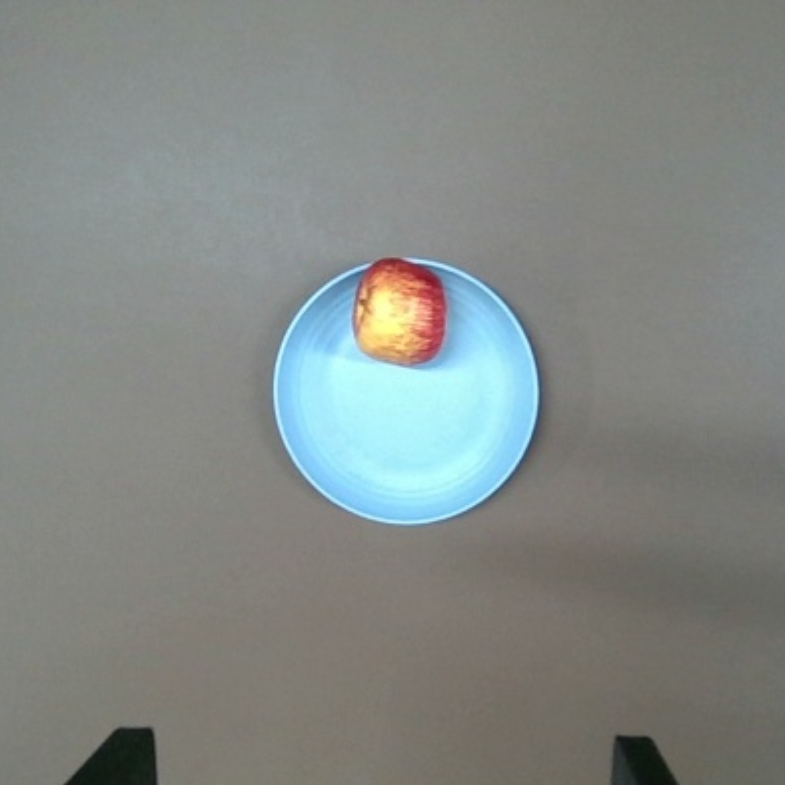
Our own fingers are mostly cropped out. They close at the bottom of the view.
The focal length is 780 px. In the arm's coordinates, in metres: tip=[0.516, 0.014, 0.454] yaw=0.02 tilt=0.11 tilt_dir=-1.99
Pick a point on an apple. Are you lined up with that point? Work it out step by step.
Apple: at (398, 314)
Where the gripper would land: (446, 460)
Offset right in the picture ≈ -0.029 m
Offset up in the picture ≈ 0.112 m
Picture right, in the arm's axes = (cos(yaw), sin(yaw)) = (cos(0.02), sin(0.02)) = (1.000, 0.020)
Picture up, in the arm's axes = (-sin(yaw), cos(yaw)) = (-0.020, 1.000)
Move = offset right × picture right + offset up × picture up = -0.029 × (1.000, 0.020) + 0.112 × (-0.020, 1.000) = (-0.031, 0.111) m
Target = tip + move = (0.516, 0.014) + (-0.031, 0.111) = (0.485, 0.125) m
Distance to move = √((-0.031)² + 0.111²) = 0.115 m
Lined up (within 0.02 m)? 0.115 ≥ 0.02, so no
